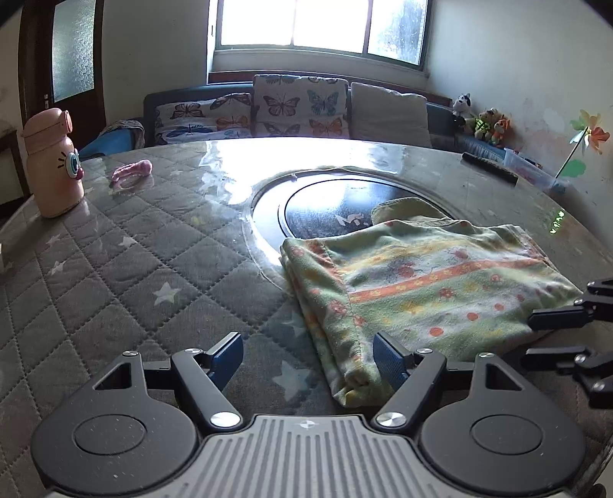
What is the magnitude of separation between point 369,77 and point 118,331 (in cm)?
279.6

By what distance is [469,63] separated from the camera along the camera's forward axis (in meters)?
1.65

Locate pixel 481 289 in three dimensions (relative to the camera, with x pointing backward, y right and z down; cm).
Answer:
(-19.9, 13.8, 1.6)

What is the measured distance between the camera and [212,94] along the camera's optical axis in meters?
1.46

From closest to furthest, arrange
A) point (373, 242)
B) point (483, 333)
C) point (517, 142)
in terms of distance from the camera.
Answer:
1. point (483, 333)
2. point (373, 242)
3. point (517, 142)

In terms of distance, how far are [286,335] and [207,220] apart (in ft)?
0.55

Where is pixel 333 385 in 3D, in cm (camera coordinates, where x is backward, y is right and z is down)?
(-15.3, 1.4, 6.7)

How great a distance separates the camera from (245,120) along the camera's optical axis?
1.52 metres

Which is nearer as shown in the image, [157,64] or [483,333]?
[483,333]

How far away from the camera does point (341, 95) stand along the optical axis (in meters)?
1.56

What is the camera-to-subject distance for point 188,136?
4.444 ft

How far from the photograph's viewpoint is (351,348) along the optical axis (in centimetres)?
15.6

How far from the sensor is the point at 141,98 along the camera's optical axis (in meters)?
1.41

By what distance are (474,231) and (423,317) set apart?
17.7cm

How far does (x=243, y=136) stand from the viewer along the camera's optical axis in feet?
4.83

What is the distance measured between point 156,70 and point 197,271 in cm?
194.2

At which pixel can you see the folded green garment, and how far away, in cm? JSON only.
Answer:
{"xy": [429, 283], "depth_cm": 20.3}

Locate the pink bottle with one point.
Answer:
(53,169)

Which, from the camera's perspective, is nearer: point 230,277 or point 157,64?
point 230,277
